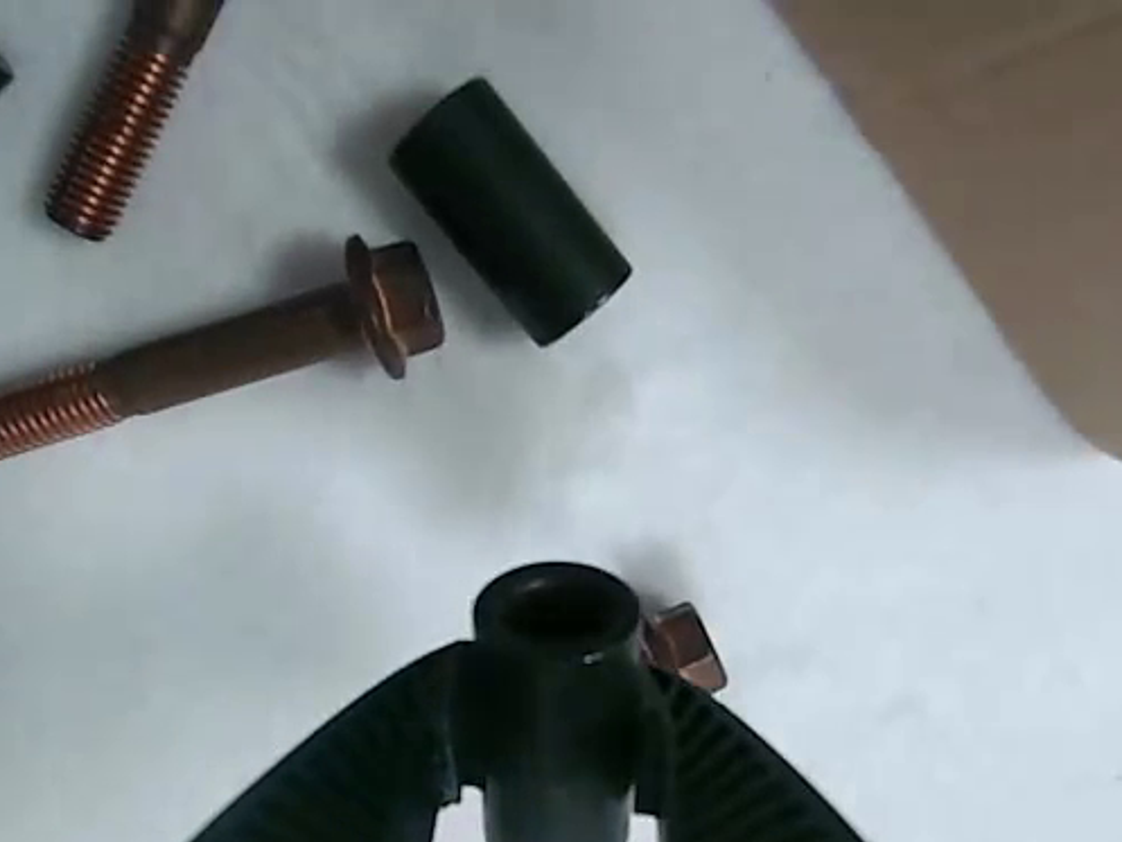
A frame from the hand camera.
Q: Compare the depth of the black sleeve at <556, 716> and the loose sleeve at <509, 211>; which is closer to the camera?
A: black sleeve
Q: Based on this photo, what's the distance between the loose sleeve at <509, 211> and the black sleeve at <556, 716> in m? A rough figure will do. Digits only.
A: 0.07
Q: How long is the loose sleeve at <509, 211> in reality in m? A rough figure will do. Digits only.
A: 0.03
